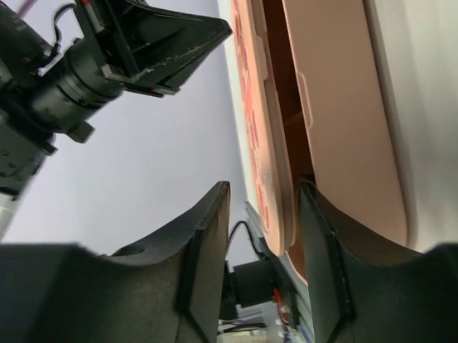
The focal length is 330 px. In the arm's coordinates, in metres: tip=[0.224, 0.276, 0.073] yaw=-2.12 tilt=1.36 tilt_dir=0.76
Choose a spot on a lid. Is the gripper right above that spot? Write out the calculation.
Lid: pixel (271, 169)
Going straight down, the gripper lands at: (277, 187)
Offset right in the image: about -0.006 m
Offset up in the image: about 0.007 m
Image right, in the arm's axes = (cos(yaw), sin(yaw)) = (cos(-2.12), sin(-2.12)) = (-0.522, -0.853)
Image up, in the arm's axes = (-sin(yaw), cos(yaw)) = (0.853, -0.522)
Move = offset right * image right + offset up * image up = -0.006 * (-0.522, -0.853) + 0.007 * (0.853, -0.522) = (0.009, 0.001) m
Goal = tip + move = (0.224, 0.276) + (0.009, 0.001) = (0.233, 0.277) m
Length of the move = sqrt(0.009^2 + 0.001^2) = 0.009 m
Lined up (within 0.02 m)? 0.009 < 0.02, so yes
